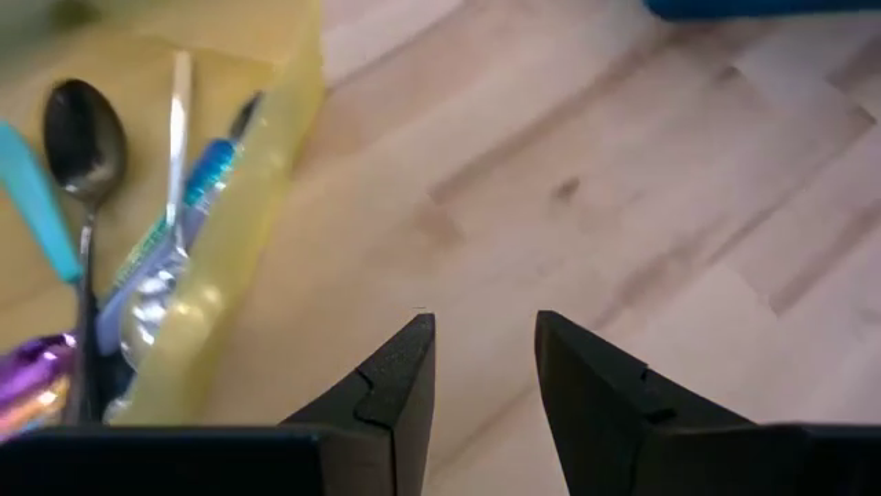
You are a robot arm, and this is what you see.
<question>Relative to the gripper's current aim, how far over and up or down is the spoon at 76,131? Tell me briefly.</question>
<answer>204 millimeters to the left and 36 millimeters up, then it's aligned.</answer>
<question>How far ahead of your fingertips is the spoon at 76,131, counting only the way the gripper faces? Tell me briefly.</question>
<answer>About 142 millimeters, forward only.</answer>
